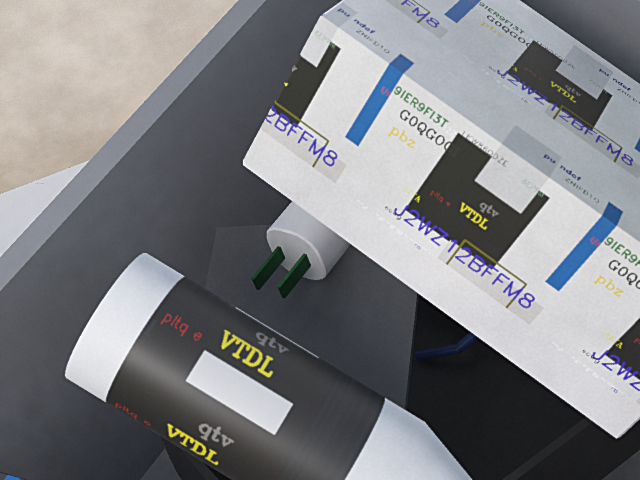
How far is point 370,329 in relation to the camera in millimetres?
401

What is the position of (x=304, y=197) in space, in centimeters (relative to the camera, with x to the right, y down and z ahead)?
(-0.5, -1.4, 36.2)

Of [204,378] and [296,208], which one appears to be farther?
[296,208]

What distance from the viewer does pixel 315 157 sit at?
0.353 m

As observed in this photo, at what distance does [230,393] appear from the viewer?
324 millimetres

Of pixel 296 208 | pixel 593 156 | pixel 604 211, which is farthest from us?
pixel 296 208

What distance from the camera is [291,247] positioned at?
1.346 feet

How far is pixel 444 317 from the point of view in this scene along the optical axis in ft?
1.591

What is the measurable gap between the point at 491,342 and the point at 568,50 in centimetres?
11.2

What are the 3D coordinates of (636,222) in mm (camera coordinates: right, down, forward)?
(95, -5, 325)

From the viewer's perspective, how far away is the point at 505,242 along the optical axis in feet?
1.106

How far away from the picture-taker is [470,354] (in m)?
0.462

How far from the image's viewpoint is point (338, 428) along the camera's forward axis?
32.5 centimetres

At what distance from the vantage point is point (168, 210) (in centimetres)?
44.6

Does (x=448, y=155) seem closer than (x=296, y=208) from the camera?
Yes

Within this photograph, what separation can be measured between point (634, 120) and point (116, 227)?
0.651 feet

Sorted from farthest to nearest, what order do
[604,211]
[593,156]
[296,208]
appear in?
1. [296,208]
2. [593,156]
3. [604,211]

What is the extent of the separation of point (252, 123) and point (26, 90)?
48.7 cm

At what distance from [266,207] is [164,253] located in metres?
0.069

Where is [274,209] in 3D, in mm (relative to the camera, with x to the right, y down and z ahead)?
(-22, -15, 515)

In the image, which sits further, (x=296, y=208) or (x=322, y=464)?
(x=296, y=208)

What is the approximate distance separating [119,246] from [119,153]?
0.041 m

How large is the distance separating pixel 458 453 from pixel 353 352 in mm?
62
